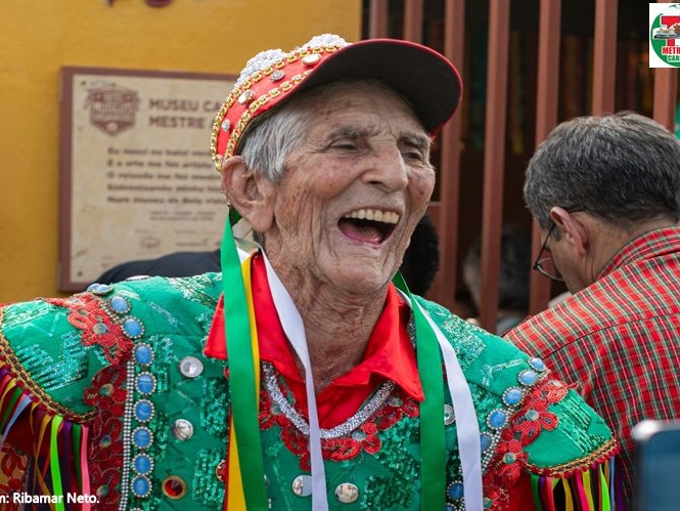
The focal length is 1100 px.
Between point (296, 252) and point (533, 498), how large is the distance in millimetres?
668

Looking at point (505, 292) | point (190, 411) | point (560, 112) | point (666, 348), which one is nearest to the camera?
point (190, 411)

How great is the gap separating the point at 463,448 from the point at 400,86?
719 mm

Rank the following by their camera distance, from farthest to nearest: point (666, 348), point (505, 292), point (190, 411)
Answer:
point (505, 292), point (666, 348), point (190, 411)

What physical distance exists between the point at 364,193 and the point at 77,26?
2.44m

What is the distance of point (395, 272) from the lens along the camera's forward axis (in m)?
2.14

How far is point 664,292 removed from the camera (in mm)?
2611

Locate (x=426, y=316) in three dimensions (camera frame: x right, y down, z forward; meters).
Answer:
(0.18, 0.13, 2.29)

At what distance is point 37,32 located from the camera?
410 cm

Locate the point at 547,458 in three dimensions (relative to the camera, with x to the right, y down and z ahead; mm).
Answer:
(400, 390, 2120)

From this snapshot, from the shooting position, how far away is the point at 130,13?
4.21m

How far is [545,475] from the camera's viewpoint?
212 cm

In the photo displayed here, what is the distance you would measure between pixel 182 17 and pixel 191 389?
2.52m

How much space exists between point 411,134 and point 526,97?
150 inches

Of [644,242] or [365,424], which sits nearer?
[365,424]

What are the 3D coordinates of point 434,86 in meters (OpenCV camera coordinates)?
(0.19, -0.34, 2.19)

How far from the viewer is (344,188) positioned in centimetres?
206

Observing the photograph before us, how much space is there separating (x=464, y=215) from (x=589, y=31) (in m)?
1.17

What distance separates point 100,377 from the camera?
2.02m

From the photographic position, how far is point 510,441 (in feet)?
7.08

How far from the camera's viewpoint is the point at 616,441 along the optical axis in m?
2.24

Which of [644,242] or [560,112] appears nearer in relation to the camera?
[644,242]
